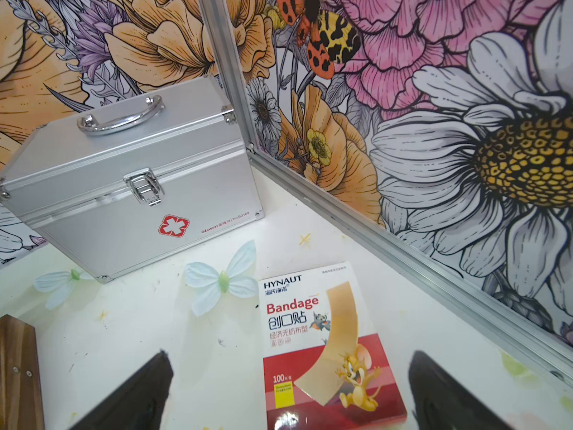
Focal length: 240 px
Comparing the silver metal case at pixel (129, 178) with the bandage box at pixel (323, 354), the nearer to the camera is the bandage box.
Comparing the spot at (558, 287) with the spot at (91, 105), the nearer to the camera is the spot at (558, 287).
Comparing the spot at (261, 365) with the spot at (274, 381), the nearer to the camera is the spot at (274, 381).
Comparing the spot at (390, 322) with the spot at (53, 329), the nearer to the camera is the spot at (390, 322).
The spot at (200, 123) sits 27.3 cm from the camera.
